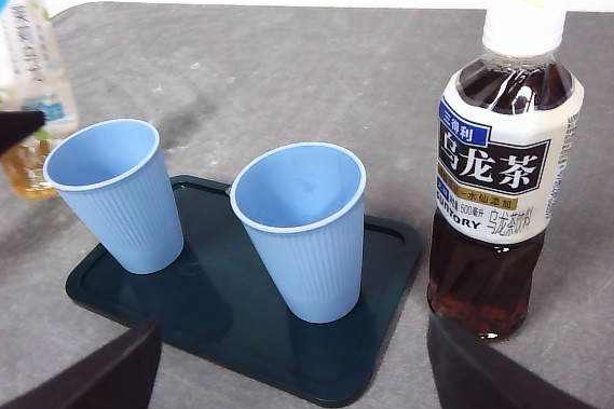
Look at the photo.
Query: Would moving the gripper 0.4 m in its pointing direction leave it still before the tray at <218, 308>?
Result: no
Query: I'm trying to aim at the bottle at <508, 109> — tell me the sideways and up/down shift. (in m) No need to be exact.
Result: right 0.09 m / up 0.04 m
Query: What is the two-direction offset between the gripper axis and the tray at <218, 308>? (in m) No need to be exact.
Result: left 0.06 m / down 0.13 m
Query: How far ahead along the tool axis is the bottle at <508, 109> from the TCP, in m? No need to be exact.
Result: 0.10 m
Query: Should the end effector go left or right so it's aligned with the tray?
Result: left
